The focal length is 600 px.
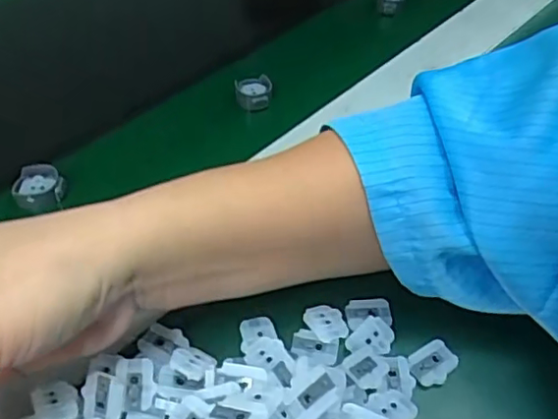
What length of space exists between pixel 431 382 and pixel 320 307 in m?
0.061

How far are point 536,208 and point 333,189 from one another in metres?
0.085

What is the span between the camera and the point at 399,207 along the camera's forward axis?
0.256 meters

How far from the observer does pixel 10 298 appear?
187 mm

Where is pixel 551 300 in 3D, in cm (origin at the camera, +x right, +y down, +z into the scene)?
(11.9, 4.0, 25.9)

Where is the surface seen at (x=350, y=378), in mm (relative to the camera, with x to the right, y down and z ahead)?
(31, 72, 256)

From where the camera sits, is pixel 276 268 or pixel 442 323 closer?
pixel 276 268

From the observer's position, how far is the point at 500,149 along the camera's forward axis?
0.249m

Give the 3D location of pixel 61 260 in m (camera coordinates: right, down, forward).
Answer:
(-0.071, 0.017, 0.197)

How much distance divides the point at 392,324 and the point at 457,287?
37 millimetres

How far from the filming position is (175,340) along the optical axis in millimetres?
278

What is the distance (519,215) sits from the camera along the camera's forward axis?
9.82 inches

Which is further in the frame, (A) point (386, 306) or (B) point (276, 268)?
(A) point (386, 306)

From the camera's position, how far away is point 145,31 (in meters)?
1.228

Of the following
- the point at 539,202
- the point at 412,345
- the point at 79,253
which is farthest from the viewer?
the point at 412,345

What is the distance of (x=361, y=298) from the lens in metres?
0.294

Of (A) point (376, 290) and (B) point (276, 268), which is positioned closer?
(B) point (276, 268)

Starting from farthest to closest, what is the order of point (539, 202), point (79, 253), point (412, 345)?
point (412, 345) → point (539, 202) → point (79, 253)

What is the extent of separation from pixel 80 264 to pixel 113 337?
46 millimetres

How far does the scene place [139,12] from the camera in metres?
1.167

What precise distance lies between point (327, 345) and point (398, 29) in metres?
0.382

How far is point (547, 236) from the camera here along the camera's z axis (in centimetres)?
24.9

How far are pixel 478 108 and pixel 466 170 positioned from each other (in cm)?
3.3
